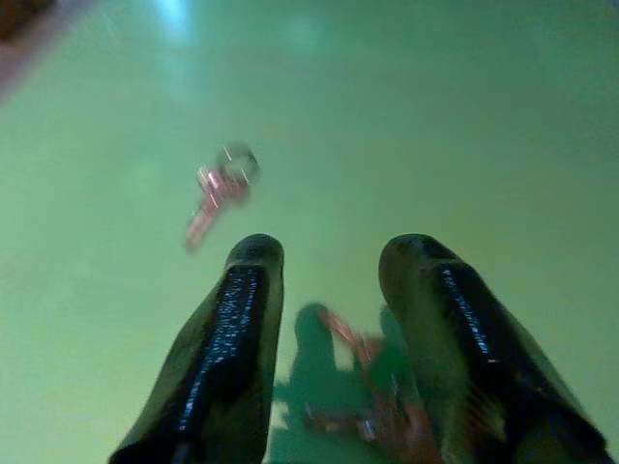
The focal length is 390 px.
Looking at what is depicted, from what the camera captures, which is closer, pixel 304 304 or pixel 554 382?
pixel 554 382

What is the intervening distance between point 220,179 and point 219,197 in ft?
0.036

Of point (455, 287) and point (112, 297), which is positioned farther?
point (112, 297)

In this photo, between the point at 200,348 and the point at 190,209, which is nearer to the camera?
the point at 200,348

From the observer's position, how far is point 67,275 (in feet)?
0.503

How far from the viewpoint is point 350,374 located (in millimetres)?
131

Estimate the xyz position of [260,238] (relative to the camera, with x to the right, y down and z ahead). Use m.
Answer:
(-0.012, 0.002, 0.096)

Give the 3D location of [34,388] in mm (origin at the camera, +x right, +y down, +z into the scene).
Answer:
(-92, 52, 129)

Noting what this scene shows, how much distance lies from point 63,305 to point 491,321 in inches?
5.81

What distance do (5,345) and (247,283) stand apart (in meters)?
0.119

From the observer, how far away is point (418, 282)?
79 millimetres

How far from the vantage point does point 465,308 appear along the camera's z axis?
0.220ft

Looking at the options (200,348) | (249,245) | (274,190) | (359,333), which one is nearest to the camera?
(200,348)

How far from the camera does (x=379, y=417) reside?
12.3 centimetres

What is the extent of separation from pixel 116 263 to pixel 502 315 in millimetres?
142

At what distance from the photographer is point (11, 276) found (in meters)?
0.152

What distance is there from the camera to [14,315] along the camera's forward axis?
0.470 ft

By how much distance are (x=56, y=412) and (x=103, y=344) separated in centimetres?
2.3

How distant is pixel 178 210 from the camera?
171mm

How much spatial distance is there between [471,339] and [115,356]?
122mm

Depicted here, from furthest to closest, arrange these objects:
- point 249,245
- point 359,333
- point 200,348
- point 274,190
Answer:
point 274,190 → point 359,333 → point 249,245 → point 200,348

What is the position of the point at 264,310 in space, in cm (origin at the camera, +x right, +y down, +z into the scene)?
(-0.8, 1.4, 6.9)

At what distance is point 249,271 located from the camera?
0.250 ft
